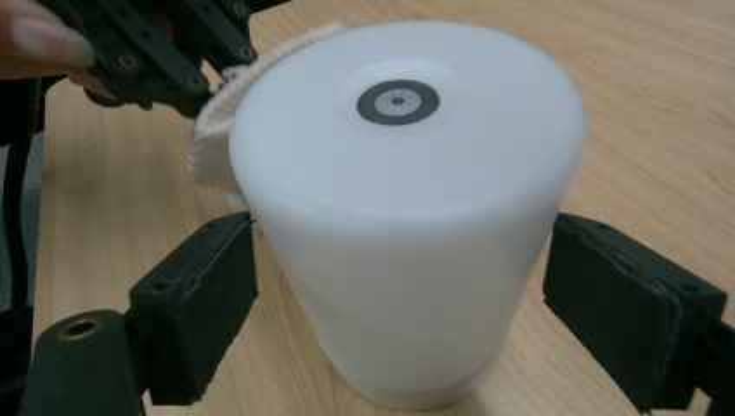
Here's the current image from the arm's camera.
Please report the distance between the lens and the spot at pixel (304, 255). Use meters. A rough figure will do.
Approximately 0.07 m

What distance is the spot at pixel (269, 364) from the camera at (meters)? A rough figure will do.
Approximately 0.17 m

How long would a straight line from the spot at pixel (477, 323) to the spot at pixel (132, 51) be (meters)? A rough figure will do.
Approximately 0.14 m

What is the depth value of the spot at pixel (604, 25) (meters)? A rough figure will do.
Approximately 0.33 m

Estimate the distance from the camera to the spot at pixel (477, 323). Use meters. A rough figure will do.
Approximately 0.09 m

